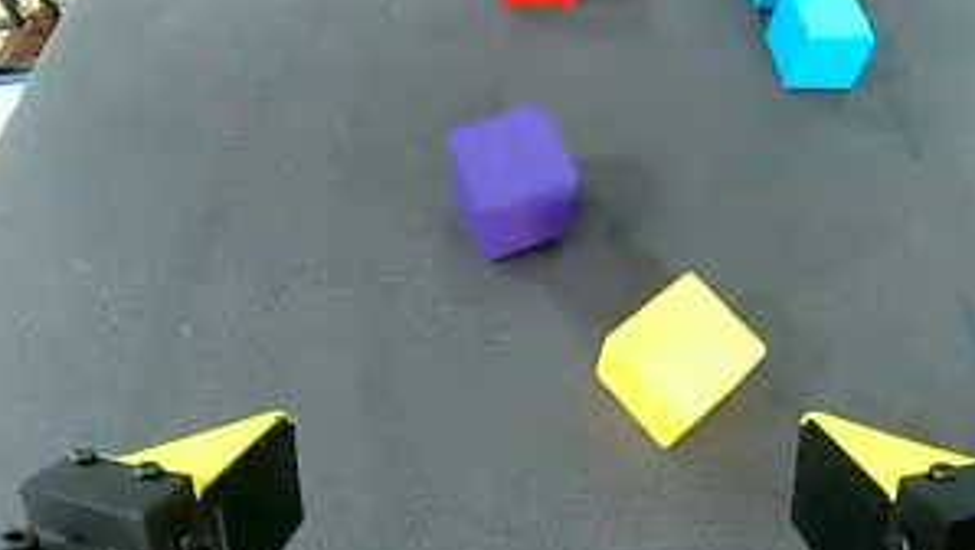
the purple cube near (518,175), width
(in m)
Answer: The true width of the purple cube near (518,175) is 0.032 meters.
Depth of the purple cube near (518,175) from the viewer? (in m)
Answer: The picture puts the purple cube near (518,175) at a depth of 0.192 meters.
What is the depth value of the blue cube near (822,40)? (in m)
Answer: The blue cube near (822,40) is at a depth of 0.237 meters.
